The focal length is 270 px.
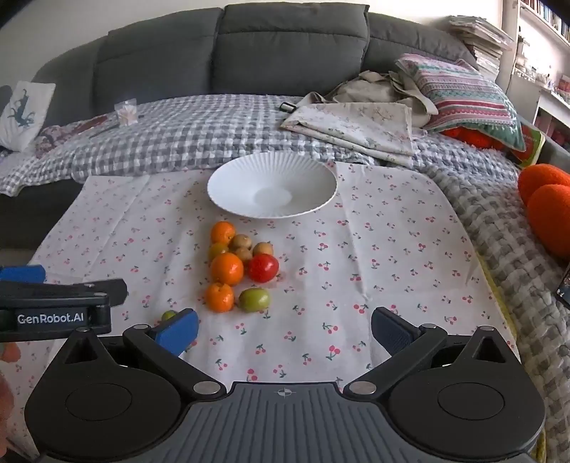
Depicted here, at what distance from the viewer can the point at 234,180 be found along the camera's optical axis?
0.46 m

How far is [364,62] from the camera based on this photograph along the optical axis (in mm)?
808

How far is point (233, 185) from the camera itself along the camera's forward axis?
45.2cm

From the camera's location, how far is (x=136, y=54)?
78.0cm

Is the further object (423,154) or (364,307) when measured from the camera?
(423,154)

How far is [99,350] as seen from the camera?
0.204 feet

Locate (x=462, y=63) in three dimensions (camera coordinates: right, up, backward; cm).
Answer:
(62.2, 64.4, -61.2)

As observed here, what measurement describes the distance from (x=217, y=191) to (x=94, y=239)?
240 millimetres

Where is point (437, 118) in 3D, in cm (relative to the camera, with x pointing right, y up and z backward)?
(40.6, 34.2, -56.9)

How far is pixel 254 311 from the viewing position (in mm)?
288

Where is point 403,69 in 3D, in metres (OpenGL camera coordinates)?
(0.370, 0.555, -0.641)

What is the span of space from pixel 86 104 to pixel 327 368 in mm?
1378

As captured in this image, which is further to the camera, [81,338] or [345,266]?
[345,266]

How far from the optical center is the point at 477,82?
526mm

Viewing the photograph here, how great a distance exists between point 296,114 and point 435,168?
1.145 feet

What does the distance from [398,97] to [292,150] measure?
42.6cm

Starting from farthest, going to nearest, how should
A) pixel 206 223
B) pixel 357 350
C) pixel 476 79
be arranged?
1. pixel 476 79
2. pixel 206 223
3. pixel 357 350

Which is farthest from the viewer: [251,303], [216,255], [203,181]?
[203,181]

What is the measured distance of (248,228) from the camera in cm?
39.9

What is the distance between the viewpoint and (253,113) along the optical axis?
650 millimetres

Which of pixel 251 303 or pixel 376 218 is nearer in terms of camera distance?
pixel 251 303

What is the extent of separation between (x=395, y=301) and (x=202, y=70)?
1041 mm

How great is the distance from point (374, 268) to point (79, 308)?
330 mm
